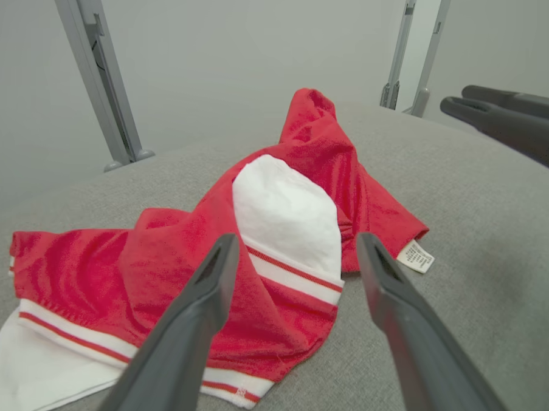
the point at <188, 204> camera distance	0.32 meters
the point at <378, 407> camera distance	0.17 meters
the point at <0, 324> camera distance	0.20 meters
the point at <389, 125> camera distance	0.56 meters
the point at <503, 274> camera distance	0.26 meters
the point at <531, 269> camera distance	0.26 meters
